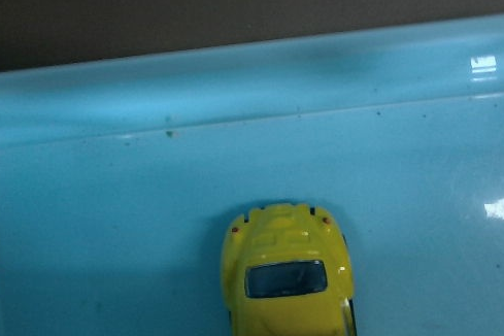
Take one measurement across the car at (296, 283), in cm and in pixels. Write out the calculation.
Physical size ~ 4.5 cm
Edges: (222, 289), (352, 279)
Apparent size = sqrt((352 - 222)**2 + (289 - 279)**2) = 130 px
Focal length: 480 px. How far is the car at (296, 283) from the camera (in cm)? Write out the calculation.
Depth = focal length * physical size / apparent size = 480 * 4.5 / 130 = 16.6 cm
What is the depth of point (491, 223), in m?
0.186
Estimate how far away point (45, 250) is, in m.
0.194
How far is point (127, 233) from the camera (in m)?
0.193
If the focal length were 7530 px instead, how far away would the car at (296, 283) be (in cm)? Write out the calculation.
Depth = focal length * physical size / apparent size = 7530 * 4.5 / 130 = 260.7 cm
